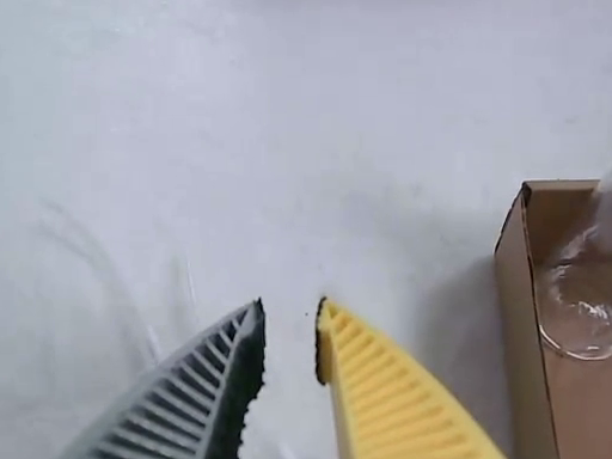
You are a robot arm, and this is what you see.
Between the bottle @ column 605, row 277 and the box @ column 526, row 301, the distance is 7 centimetres.
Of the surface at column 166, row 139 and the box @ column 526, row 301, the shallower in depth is the box @ column 526, row 301.
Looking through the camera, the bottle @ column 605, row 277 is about 23 centimetres away.
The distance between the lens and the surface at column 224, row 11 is 37 centimetres.
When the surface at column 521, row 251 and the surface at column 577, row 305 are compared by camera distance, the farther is the surface at column 577, row 305.
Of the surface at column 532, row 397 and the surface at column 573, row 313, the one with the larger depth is the surface at column 573, row 313.
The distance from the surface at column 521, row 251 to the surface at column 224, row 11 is 27 centimetres.
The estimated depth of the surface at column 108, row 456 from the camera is 8 centimetres.
